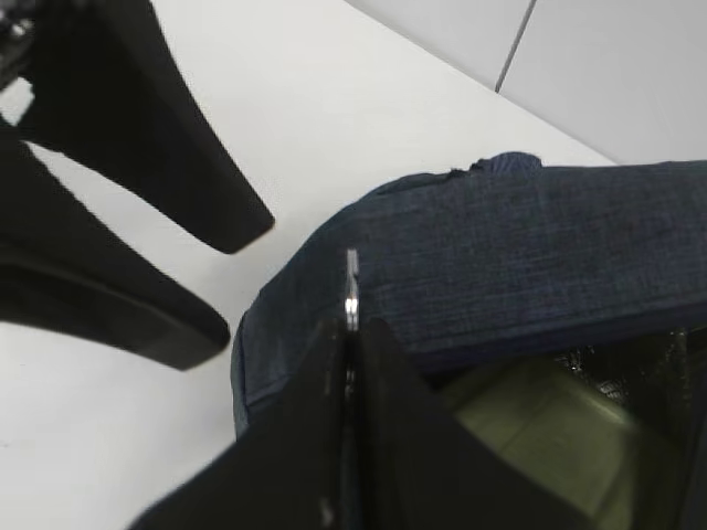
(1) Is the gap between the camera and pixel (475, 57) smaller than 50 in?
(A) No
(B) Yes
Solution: (B) Yes
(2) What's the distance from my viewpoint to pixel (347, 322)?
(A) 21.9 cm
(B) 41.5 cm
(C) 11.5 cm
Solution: (C) 11.5 cm
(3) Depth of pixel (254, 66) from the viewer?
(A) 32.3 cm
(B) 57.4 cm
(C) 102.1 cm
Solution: (B) 57.4 cm
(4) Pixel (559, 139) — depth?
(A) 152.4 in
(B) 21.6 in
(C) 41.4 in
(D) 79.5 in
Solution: (B) 21.6 in
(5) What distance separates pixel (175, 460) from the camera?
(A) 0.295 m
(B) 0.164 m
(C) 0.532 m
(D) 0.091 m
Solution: (A) 0.295 m
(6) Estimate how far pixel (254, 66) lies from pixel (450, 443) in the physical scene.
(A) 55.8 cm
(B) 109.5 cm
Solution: (A) 55.8 cm
